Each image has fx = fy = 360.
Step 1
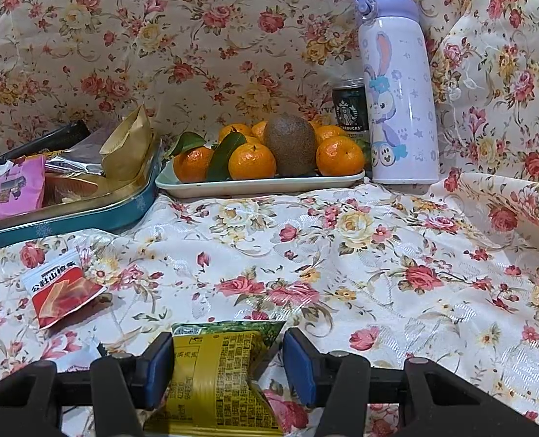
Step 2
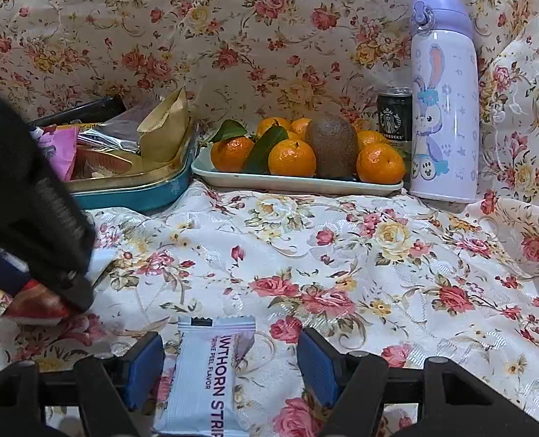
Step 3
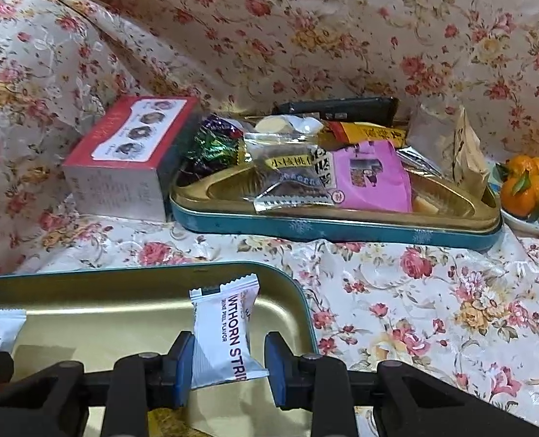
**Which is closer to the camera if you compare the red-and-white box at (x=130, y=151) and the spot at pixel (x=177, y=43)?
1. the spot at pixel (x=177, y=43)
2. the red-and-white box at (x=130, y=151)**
2.

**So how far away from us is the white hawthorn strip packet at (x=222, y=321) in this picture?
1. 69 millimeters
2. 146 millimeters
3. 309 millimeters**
2.

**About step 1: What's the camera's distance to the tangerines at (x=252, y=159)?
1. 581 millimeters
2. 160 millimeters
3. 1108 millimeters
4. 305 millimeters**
4.

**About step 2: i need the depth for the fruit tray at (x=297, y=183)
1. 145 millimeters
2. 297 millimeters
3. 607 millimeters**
2.

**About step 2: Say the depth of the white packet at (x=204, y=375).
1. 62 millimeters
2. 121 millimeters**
2.

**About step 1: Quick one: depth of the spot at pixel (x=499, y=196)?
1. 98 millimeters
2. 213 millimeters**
2.

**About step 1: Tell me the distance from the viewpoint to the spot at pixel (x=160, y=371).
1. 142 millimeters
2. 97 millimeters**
2.

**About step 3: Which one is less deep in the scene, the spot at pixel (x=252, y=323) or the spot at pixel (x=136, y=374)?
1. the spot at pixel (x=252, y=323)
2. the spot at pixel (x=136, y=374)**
2.

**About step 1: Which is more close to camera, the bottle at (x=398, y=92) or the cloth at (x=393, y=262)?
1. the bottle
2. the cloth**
2.

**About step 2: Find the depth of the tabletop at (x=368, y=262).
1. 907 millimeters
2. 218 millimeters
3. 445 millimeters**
2.

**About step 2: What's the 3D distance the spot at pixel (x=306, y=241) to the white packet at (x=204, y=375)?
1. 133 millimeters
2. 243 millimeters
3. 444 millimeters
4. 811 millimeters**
1.

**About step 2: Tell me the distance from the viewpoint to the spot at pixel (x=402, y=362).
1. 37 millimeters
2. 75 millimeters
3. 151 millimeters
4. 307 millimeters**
3.

